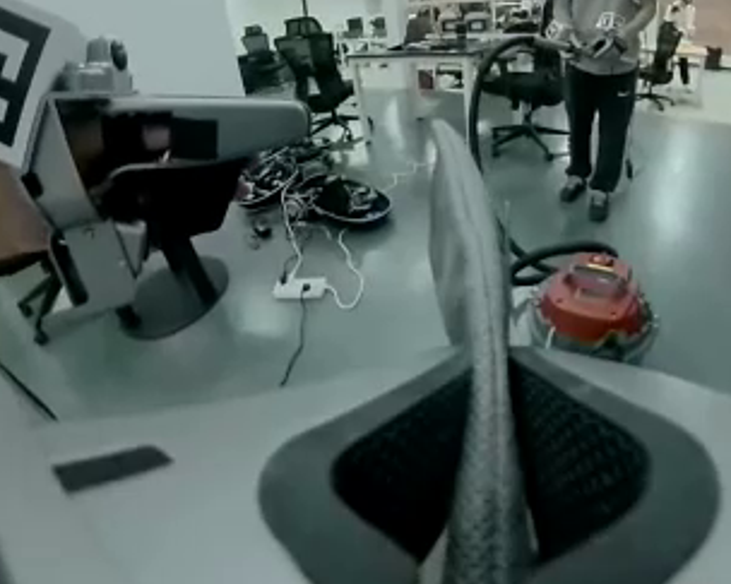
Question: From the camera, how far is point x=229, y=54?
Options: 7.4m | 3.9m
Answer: 3.9m

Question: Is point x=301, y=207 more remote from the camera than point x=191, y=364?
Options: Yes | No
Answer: Yes

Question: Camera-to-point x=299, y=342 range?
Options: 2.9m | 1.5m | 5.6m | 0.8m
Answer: 1.5m

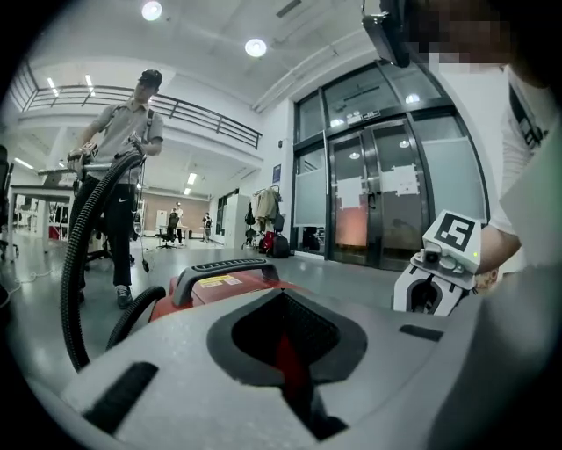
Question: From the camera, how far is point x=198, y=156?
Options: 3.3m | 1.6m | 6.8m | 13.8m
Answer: 3.3m

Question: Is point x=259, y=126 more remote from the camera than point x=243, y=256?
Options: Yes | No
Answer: Yes

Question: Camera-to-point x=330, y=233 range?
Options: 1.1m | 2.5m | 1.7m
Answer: 2.5m

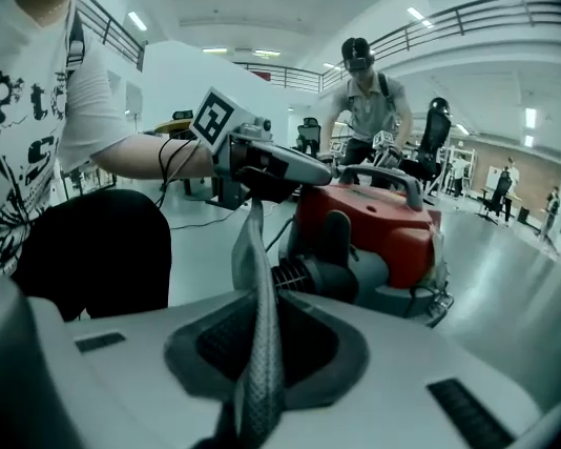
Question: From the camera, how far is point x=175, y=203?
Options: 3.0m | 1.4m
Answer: 1.4m

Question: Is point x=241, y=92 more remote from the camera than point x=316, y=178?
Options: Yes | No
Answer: Yes

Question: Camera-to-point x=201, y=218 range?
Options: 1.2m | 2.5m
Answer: 1.2m

